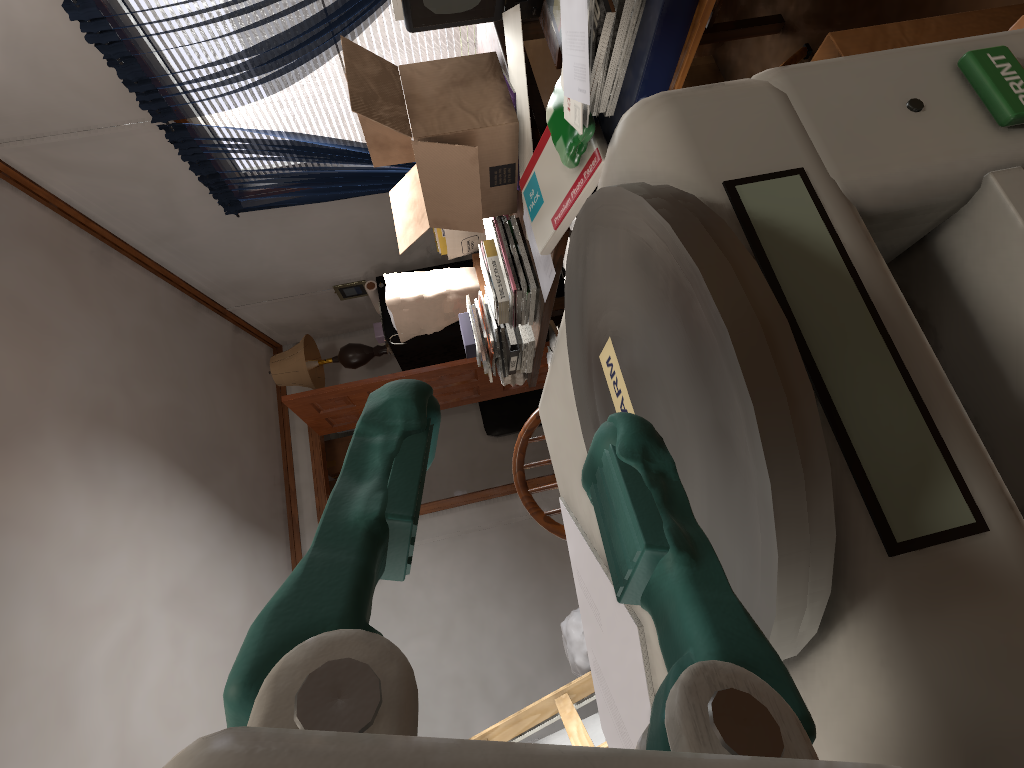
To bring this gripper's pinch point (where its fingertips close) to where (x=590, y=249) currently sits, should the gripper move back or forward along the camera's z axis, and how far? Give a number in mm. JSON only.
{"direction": "forward", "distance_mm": 85}

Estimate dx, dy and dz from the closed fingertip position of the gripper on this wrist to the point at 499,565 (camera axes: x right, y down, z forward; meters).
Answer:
(-0.079, 1.132, 3.059)

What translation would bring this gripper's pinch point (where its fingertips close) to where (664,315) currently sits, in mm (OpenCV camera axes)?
(45, -33, 28)

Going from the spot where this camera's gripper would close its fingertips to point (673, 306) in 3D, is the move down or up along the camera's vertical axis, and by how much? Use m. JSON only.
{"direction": "up", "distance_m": 0.035}

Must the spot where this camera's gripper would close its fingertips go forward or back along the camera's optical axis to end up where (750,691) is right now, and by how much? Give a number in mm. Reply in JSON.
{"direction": "back", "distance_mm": 54}

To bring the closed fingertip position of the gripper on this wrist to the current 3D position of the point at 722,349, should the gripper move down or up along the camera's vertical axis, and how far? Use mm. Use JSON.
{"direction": "up", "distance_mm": 21}

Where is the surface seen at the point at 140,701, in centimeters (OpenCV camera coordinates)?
(-140.2, 119.8, 190.4)

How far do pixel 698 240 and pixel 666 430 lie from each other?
62mm

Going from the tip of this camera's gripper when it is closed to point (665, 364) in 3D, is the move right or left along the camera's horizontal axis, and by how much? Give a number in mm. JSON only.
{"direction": "right", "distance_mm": 47}

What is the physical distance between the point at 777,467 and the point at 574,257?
0.475ft

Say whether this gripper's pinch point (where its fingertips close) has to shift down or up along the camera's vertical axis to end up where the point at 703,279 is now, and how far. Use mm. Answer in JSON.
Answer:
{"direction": "up", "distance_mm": 38}

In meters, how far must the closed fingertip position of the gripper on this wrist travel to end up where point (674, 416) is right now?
0.059

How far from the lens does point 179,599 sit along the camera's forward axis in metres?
2.207

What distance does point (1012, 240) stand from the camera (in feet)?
0.592

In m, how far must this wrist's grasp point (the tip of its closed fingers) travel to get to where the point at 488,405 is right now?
3.899

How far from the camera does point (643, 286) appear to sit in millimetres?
161

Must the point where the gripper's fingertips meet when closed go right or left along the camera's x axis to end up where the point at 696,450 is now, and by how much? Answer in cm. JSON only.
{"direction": "right", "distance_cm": 5.4}

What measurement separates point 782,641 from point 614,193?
13.7 centimetres

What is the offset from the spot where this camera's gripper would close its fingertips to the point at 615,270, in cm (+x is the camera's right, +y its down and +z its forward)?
(3.7, -5.4, 6.1)

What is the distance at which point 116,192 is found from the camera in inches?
82.52
